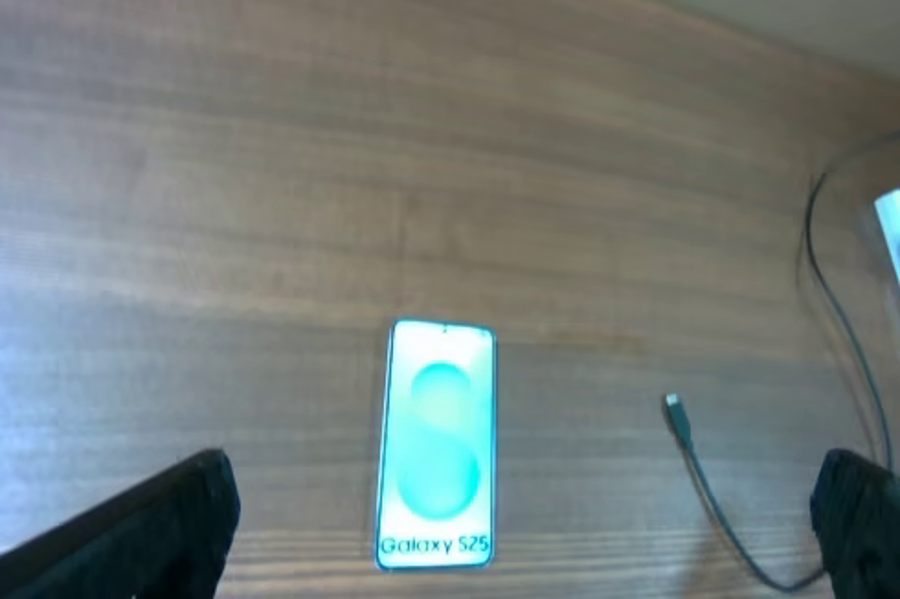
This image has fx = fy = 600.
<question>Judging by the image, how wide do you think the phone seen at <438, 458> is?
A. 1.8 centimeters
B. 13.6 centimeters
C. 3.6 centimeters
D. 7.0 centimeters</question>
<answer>D</answer>
